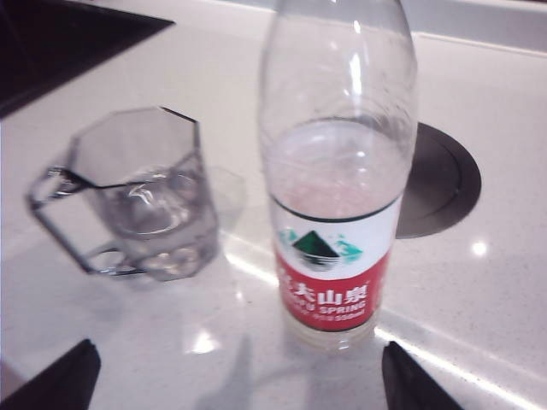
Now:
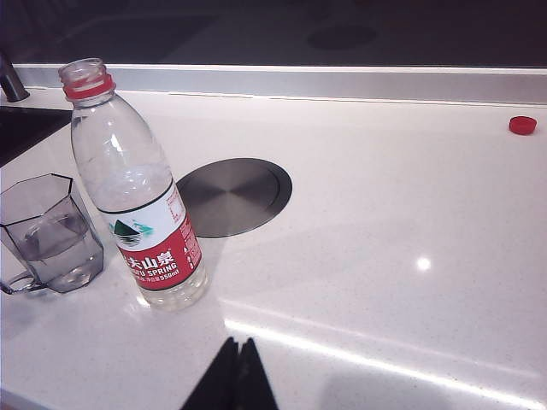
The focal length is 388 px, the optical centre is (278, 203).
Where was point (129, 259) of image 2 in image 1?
[297, 283]
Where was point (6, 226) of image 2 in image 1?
[101, 189]
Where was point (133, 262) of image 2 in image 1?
[303, 290]
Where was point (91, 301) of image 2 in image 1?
[200, 303]
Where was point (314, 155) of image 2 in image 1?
[504, 131]
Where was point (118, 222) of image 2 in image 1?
[311, 234]
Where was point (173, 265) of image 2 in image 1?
[362, 303]
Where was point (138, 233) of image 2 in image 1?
[336, 256]
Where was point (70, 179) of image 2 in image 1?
[194, 123]
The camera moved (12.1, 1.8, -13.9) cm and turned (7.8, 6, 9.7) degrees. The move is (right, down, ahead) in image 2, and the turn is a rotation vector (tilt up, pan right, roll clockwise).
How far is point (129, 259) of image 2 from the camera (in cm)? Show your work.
Same point in image 1: (297, 283)
Lens distortion: small
Corrected for the turn = (297, 283) rotated by (-7.8, -6, -9.7) degrees = (275, 339)
Shift in x = 275 - 129 = 146 px
Pixels from centre = 275 - 278 = -3 px
Depth = (focal length * move right - pixels from centre * move ahead) / shift = (388 * 12.1 - (-3) * (-13.9)) / 146 = (4694.8 - 41.7) / 146 = 4653.1 / 146 = 31.9 cm
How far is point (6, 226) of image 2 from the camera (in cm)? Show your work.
Same point in image 1: (101, 189)
Lens distortion: small
Corrected for the turn = (101, 189) rotated by (-7.8, -6, -9.7) degrees = (52, 278)
Shift in y = 278 - 226 = 52 px
Pixels from centre = 278 - 203 = 75 px
Depth = (focal length * move down - pixels from centre * move ahead) / shift = (388 * 1.8 - 75 * (-13.9)) / 52 = (698.4 - (-1042.5)) / 52 = 1740.9 / 52 = 33.5 cm
